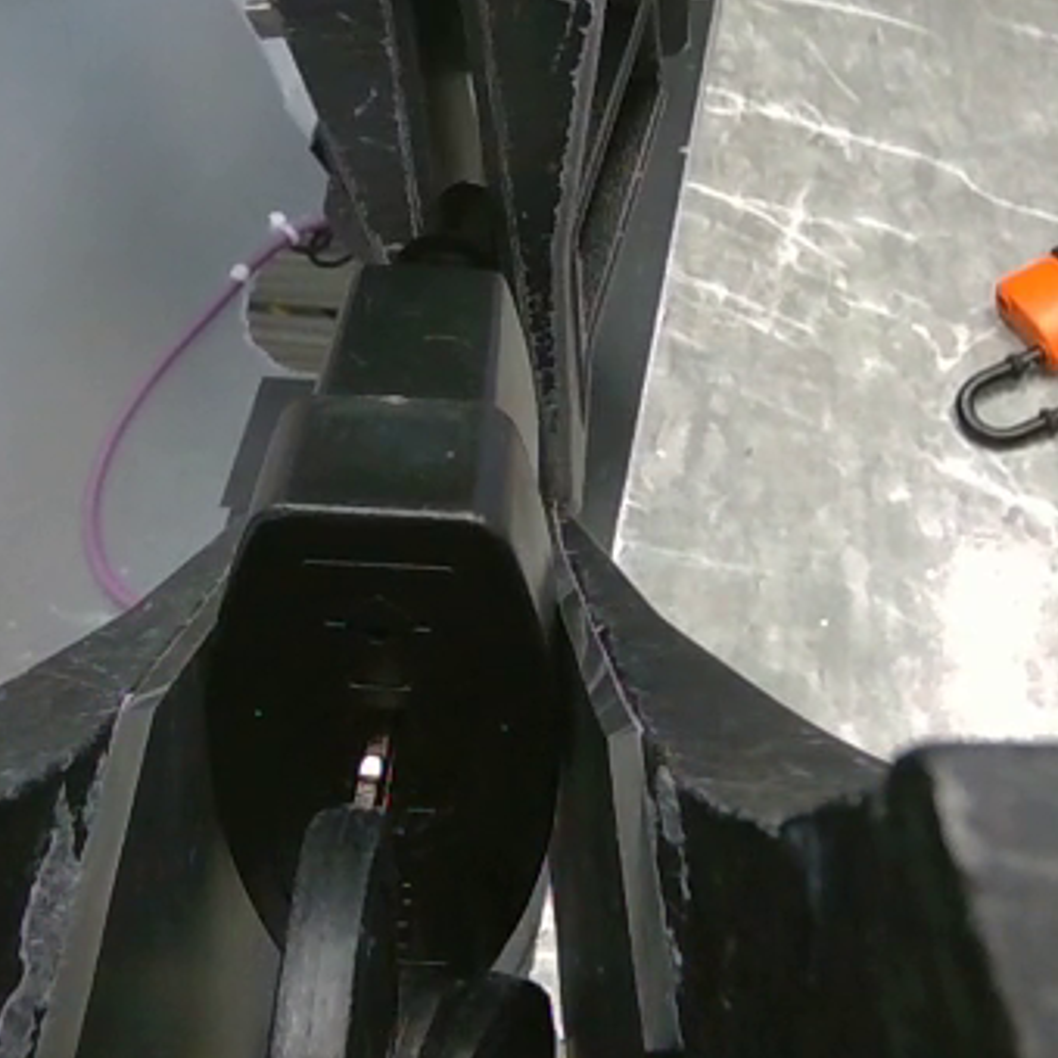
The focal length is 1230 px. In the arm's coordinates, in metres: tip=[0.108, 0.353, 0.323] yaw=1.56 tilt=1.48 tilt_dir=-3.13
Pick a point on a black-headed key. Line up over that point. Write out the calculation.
Black-headed key: at (337, 953)
Going straight down, the gripper lands at: (409, 540)
Gap right in the image: about 0.009 m (as if seen from straight overhead; perspective puts the point's pixel left of the landing spot)
Gap up in the image: about -0.056 m
Image right, in the arm's axes = (cos(yaw), sin(yaw)) = (cos(1.56), sin(1.56)) = (0.011, 1.000)
Image up, in the arm's axes = (-sin(yaw), cos(yaw)) = (-1.000, 0.011)
Move = gap right * image right + gap up * image up = 0.009 * (0.011, 1.000) + (-0.056) * (-1.000, 0.011) = (0.056, 0.008) m
Goal = tip + move = (0.108, 0.353) + (0.056, 0.008) = (0.164, 0.361) m
Distance to move = sqrt(0.056^2 + 0.008^2) = 0.057 m
Lined up before the move (within 0.02 m)? 0.057 >= 0.02, so no
